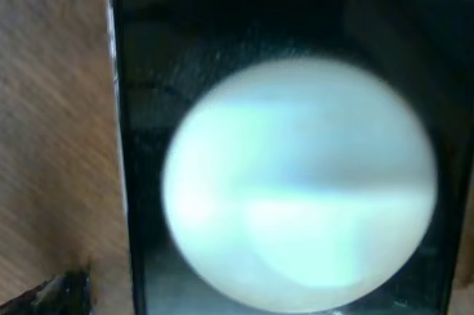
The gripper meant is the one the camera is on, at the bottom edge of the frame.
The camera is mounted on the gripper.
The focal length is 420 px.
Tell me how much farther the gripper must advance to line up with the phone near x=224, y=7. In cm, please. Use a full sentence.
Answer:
The remaining forward travel before the fingers are even with the phone near x=224, y=7 is 1.1 centimeters.
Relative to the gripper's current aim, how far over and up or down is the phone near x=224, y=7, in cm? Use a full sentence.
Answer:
The alignment correction needed for the phone near x=224, y=7 in the gripper's frame is 1.1 centimeters to the left and 6.3 centimeters up.
